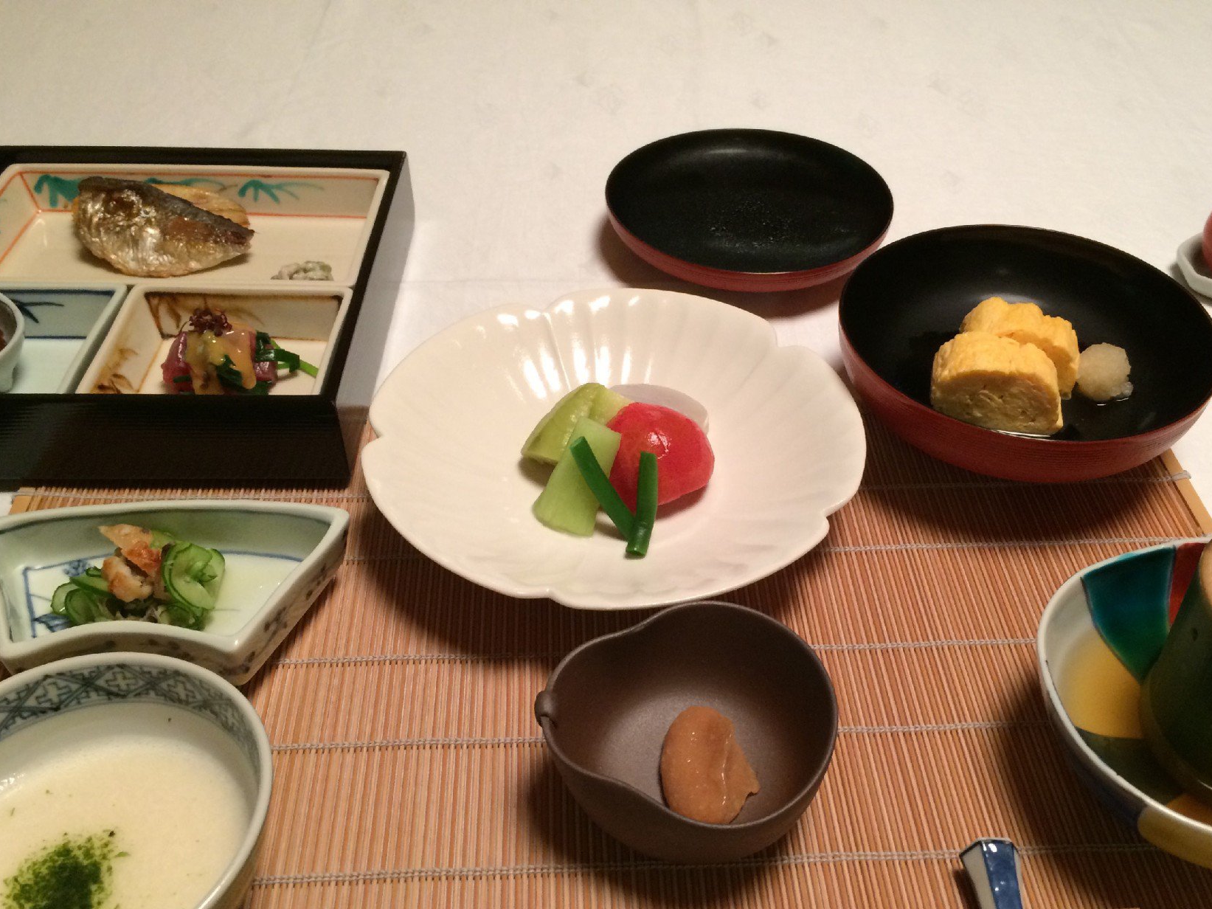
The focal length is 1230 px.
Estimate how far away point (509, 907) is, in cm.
37.7
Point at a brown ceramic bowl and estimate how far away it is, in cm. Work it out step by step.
Position in the image: (671, 679)
Endpoints: (546, 735), (839, 716)
Apparent span = √((839 - 546)² + (735 - 716)²) = 294 px
Physical span ≈ 9.5 cm
Depth = focal length × physical span / apparent span = 1230 × 9.5 / 294 = 39.7 cm
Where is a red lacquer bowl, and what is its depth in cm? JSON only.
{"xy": [1058, 285], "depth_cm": 55.6}
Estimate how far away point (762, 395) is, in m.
0.501
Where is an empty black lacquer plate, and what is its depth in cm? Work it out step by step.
Position in the image: (749, 209)
Endpoints: (605, 200), (891, 217)
Apparent span = √((891 - 605)² + (217 - 200)²) = 287 px
Physical span ≈ 14.7 cm
Depth = focal length × physical span / apparent span = 1230 × 14.7 / 287 = 63.0 cm
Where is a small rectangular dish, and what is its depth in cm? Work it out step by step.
Position in the image: (246, 306)
Endpoints: (88, 366), (343, 315)
Apparent span = √((343 - 88)² + (366 - 315)²) = 260 px
Physical span ≈ 11.2 cm
Depth = focal length × physical span / apparent span = 1230 × 11.2 / 260 = 53.0 cm
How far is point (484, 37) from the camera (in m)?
0.785
